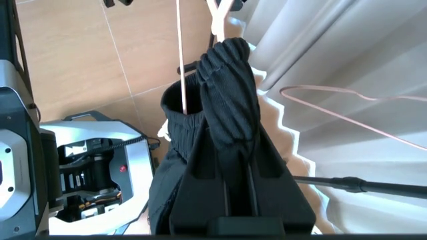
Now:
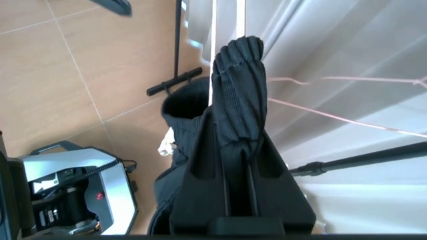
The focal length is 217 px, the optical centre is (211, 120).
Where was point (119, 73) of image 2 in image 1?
[152, 47]
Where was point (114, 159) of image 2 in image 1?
[139, 135]
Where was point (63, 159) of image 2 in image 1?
[93, 128]
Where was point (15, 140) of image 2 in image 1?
[52, 103]
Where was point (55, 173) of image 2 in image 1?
[85, 141]
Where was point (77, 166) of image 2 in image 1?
[104, 137]
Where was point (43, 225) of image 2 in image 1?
[72, 186]
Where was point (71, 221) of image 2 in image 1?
[96, 187]
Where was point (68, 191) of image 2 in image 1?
[95, 159]
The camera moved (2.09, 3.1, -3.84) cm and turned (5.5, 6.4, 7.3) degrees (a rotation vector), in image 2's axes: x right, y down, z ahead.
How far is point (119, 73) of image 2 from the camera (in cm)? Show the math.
Match in image 1: (152, 47)
Lens distortion: small
Corrected for the turn = (152, 47) rotated by (-5.5, -6.4, -7.3) degrees = (119, 77)
Shift in y = 77 - 73 = 4 px, too small to triangulate
Depth by eye ≈ 134.1 cm
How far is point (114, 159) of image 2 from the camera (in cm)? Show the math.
Match in image 1: (139, 135)
Lens distortion: small
Corrected for the turn = (139, 135) rotated by (-5.5, -6.4, -7.3) degrees = (114, 168)
Shift in y = 168 - 159 = 9 px, too small to triangulate
Depth by eye ≈ 95.1 cm
